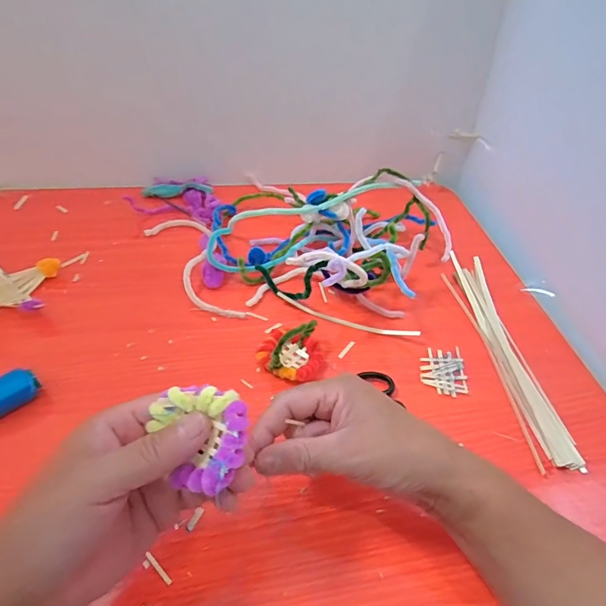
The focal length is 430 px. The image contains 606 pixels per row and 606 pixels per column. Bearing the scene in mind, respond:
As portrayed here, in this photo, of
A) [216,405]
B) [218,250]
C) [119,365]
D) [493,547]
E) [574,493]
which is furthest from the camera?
[218,250]

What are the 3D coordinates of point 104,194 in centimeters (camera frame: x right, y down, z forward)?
(-26.3, -14.1, 60.0)

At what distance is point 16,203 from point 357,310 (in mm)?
456

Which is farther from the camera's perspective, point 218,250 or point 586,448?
point 218,250

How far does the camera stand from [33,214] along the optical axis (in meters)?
0.565

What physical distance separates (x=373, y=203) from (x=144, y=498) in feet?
1.696

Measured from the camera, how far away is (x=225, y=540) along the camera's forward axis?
290 millimetres

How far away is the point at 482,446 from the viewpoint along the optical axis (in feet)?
1.163

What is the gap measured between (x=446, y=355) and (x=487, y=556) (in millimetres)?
210

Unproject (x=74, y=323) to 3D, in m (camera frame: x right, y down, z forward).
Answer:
(-0.225, 0.022, 0.433)

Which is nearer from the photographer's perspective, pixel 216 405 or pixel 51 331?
pixel 216 405

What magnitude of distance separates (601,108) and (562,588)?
40.1 centimetres

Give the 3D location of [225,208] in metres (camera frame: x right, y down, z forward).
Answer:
(-0.100, -0.119, 0.574)

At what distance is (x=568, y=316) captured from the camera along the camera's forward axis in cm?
47.1

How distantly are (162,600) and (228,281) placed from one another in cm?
31.0

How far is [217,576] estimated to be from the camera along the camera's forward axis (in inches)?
10.72

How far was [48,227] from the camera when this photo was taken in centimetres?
54.8

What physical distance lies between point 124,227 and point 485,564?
0.525m

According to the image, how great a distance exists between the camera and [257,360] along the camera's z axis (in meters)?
0.404

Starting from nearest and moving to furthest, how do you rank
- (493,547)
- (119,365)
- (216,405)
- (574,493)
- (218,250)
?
1. (216,405)
2. (493,547)
3. (574,493)
4. (119,365)
5. (218,250)

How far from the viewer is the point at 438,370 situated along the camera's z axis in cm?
40.5

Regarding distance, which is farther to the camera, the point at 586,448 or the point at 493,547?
the point at 586,448

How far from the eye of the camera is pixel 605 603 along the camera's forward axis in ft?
0.692
